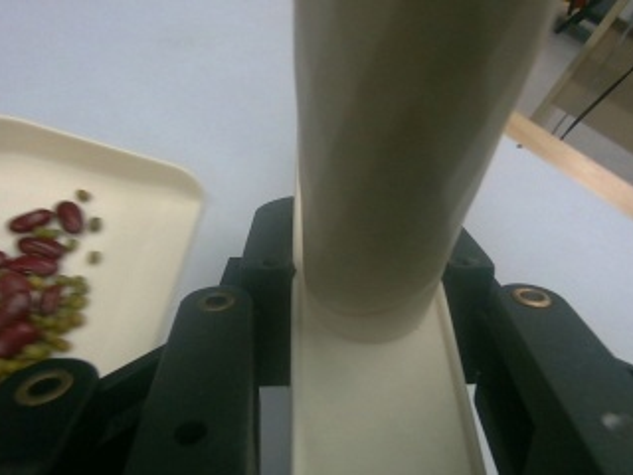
The image puts the spot at pixel x=163, y=26 at a depth of 0.283 m.
In this photo, of the spot at pixel x=0, y=240 and the cream scoop at x=394, y=149, the one closer to the camera is the cream scoop at x=394, y=149.
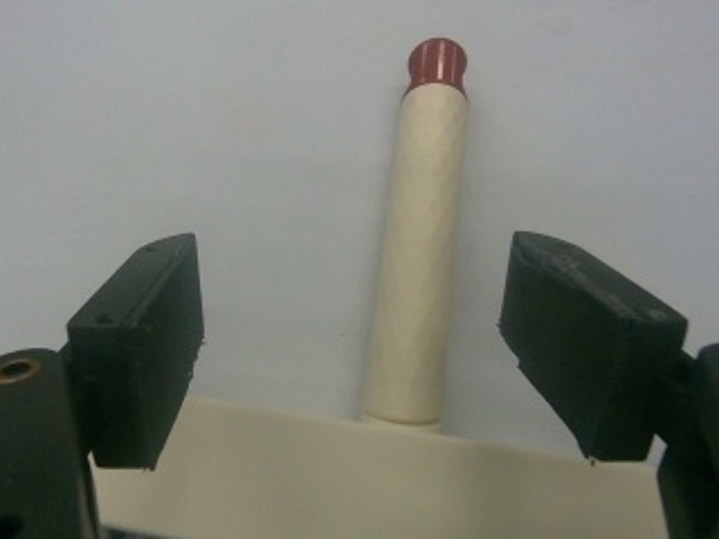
The image puts the red cap at x=434, y=64 at a depth of 0.182 m.
In this photo, of the spot at pixel x=619, y=412 and the spot at pixel x=293, y=140, the one closer to the camera is the spot at pixel x=619, y=412.
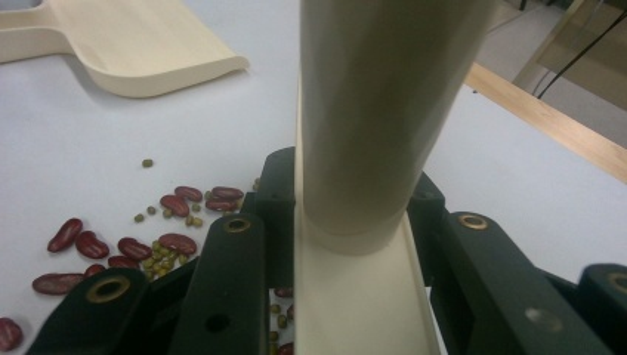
The image puts the brush at x=385, y=111 at a depth of 0.052 m.
In this photo, of the spot at pixel x=494, y=166 and the spot at pixel x=540, y=89, the one closer to the camera is the spot at pixel x=494, y=166.
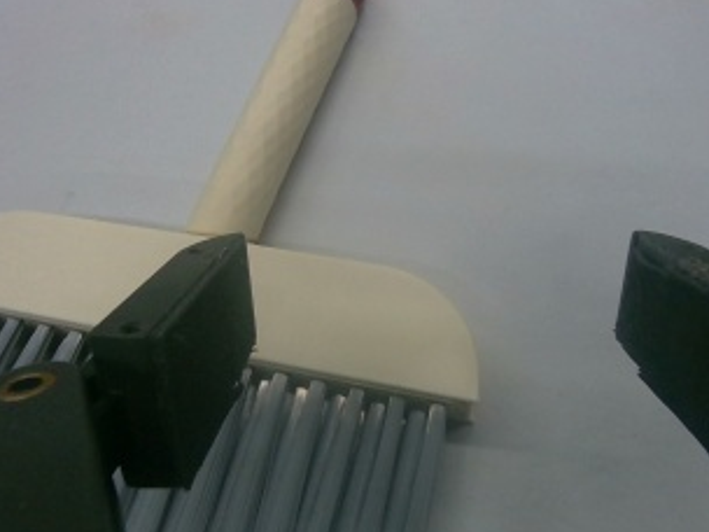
The image puts the brush at x=292, y=290 at a depth of 0.147 m.
In this photo, of the spot at pixel x=472, y=17 and the spot at pixel x=556, y=302, the one closer to the camera is the spot at pixel x=556, y=302.
